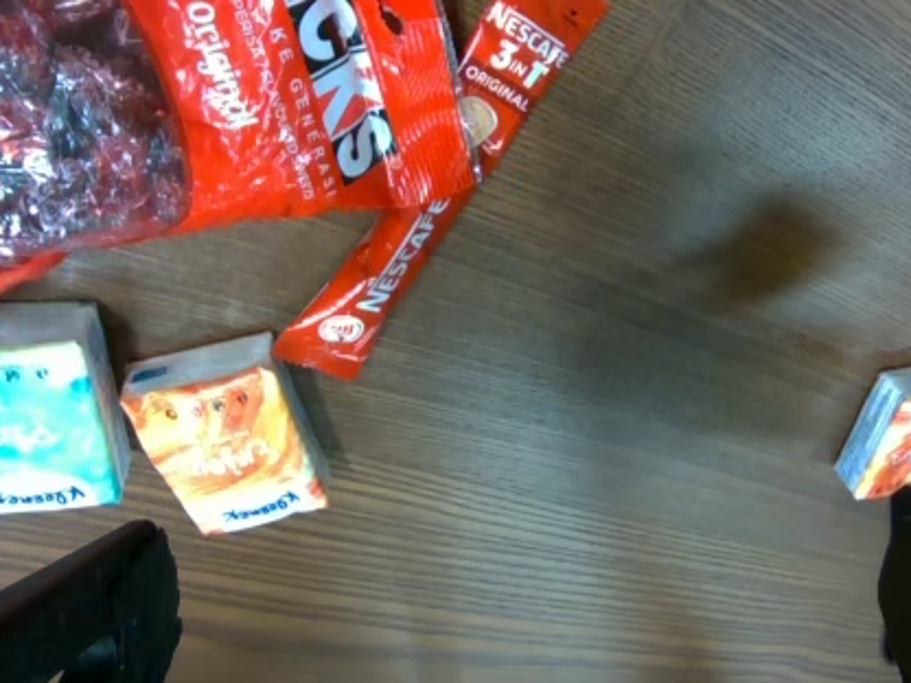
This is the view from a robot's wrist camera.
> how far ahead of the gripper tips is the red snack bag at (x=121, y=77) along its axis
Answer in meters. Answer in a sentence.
The approach-axis offset between the TCP and the red snack bag at (x=121, y=77) is 0.099 m.
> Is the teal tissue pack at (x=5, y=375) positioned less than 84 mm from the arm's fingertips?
nope
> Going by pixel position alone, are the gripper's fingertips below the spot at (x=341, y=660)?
Nope.
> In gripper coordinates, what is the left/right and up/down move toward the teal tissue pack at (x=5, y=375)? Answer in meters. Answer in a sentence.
The sideways and vertical offset from the gripper's axis to the teal tissue pack at (x=5, y=375) is 0.157 m left and 0.039 m down.
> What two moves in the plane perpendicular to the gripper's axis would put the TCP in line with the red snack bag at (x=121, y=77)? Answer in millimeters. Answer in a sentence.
The sideways and vertical offset from the gripper's axis to the red snack bag at (x=121, y=77) is 94 mm left and 48 mm up.
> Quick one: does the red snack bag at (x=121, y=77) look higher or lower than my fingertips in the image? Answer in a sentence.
The red snack bag at (x=121, y=77) is higher in the image.
